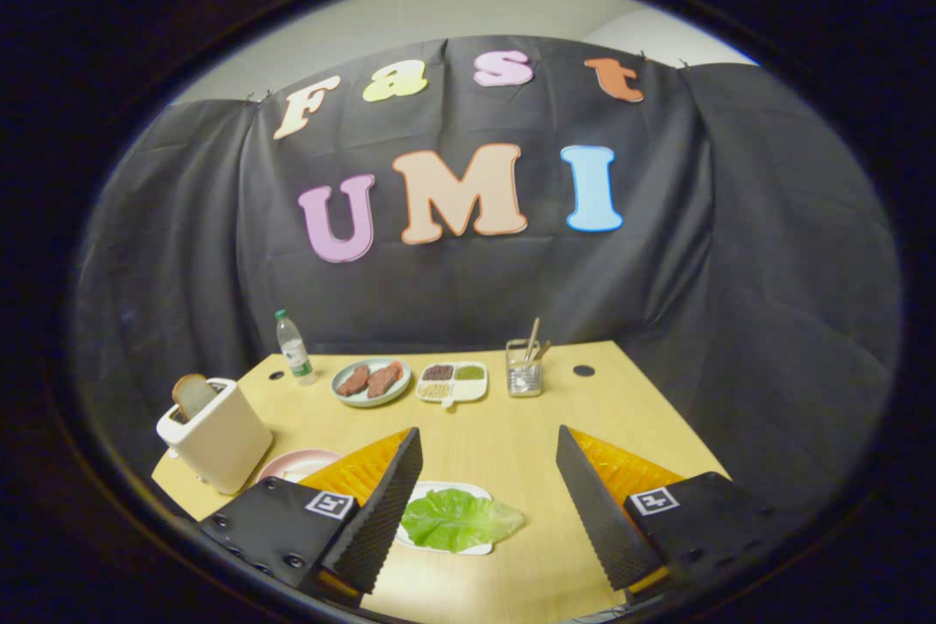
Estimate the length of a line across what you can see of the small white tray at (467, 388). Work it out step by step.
Actual span: about 16.3 cm
Edge pixels: (416, 384), (486, 384)
Span in pixels = 486 - 416 = 70 px
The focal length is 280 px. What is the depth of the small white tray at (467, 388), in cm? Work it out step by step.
Distance from the camera = focal length * actual span / span in pixels = 280 * 16.3 / 70 = 65.2 cm
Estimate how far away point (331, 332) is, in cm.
87.4
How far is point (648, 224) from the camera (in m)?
0.685
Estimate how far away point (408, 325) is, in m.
0.864
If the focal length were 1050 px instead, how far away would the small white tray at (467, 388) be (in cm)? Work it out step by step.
Distance from the camera = focal length * actual span / span in pixels = 1050 * 16.3 / 70 = 244.5 cm
